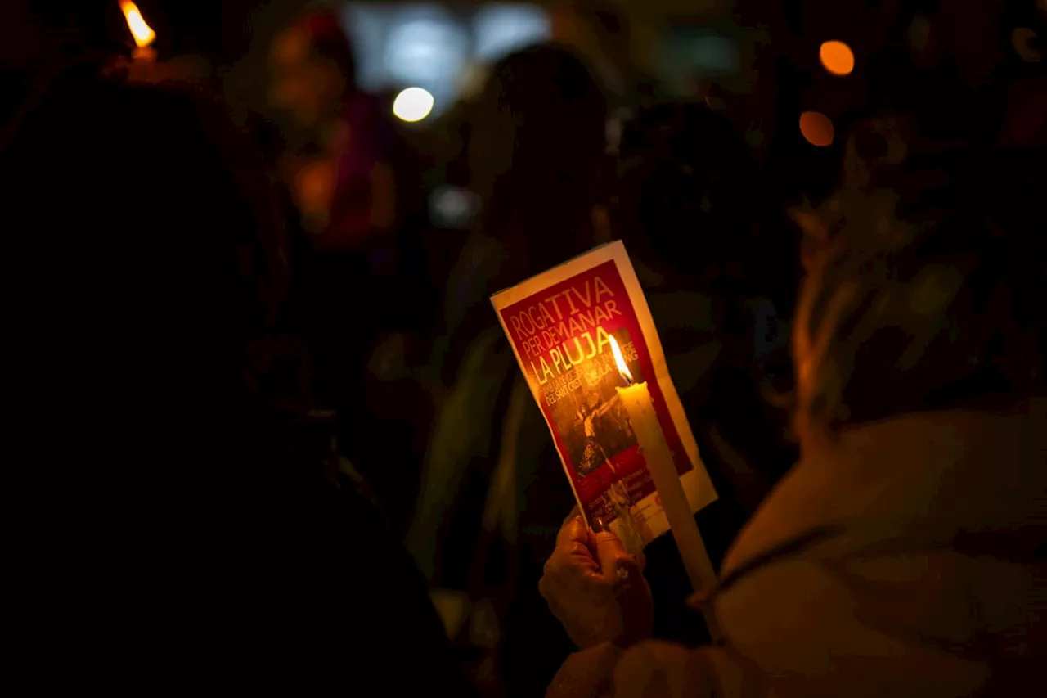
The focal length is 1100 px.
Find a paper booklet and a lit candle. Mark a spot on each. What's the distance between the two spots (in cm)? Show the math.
Paper booklet: pixel (590, 381), depth ≈ 77.3 cm
Lit candle: pixel (665, 477), depth ≈ 72.1 cm
Gap across the image ≈ 7.6 cm
Depth gap = 77.3 - 72.1 = 5.2 cm
Total distance = √(gap across the image² + depth gap²) = √(7.6² + 5.2²) = 9.2 cm
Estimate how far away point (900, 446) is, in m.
0.743
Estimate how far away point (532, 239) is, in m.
0.822
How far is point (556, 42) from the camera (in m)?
0.854
